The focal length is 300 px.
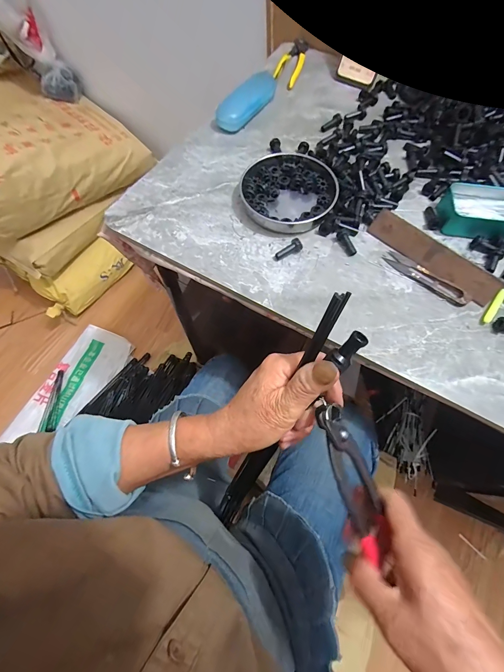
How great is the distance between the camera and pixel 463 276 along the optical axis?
39.8cm

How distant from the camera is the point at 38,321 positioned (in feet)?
4.139

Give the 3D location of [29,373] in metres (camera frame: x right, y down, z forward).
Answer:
(-0.857, 0.146, 1.168)

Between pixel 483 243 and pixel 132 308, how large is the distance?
120.5 centimetres

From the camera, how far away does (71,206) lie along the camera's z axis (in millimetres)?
1046

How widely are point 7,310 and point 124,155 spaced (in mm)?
864

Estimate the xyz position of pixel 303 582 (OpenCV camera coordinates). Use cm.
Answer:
(6.3, 30.4, 37.5)

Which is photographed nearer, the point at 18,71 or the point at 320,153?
the point at 320,153

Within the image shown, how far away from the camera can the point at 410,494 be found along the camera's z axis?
100.5cm

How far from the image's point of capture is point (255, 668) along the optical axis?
19.8cm

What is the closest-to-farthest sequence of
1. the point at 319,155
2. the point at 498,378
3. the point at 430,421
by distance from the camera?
the point at 498,378 < the point at 319,155 < the point at 430,421

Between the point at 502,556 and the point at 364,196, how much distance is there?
3.960 ft

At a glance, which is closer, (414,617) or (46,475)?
(414,617)

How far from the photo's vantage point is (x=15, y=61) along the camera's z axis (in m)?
1.098

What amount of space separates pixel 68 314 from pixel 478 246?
1345mm

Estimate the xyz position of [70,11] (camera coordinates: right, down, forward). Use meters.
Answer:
(-0.627, -1.121, 1.047)

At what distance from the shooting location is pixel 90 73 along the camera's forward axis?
117.4 centimetres

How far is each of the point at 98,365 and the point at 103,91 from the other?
3.661ft

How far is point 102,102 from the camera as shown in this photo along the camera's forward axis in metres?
1.238

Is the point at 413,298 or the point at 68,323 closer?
the point at 413,298

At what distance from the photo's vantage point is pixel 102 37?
115.1 cm

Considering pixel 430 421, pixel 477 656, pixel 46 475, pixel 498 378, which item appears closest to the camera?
pixel 477 656

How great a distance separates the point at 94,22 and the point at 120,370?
1.276 metres
